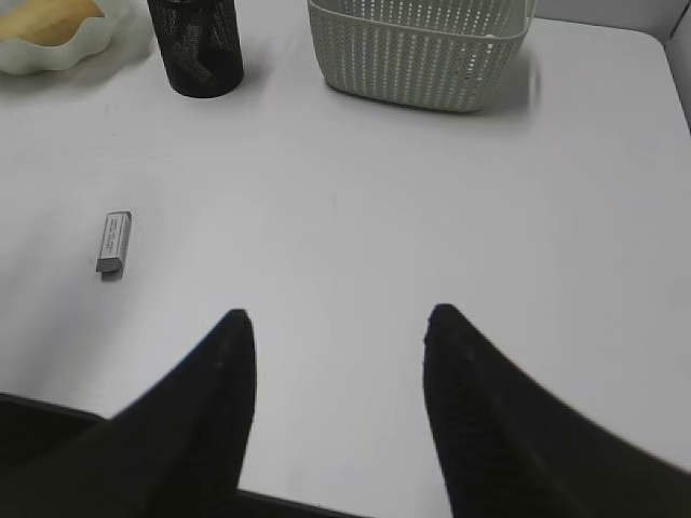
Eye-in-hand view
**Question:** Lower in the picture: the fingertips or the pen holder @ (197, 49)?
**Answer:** The fingertips

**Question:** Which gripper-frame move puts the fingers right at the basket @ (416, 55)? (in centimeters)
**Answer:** Right 7.2 cm, up 2.7 cm and forward 38.9 cm

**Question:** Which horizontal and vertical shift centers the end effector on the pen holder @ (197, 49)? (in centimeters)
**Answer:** Left 12.5 cm and up 3.0 cm

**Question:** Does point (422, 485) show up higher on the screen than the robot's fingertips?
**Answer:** No

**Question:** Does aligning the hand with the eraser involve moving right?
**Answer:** No

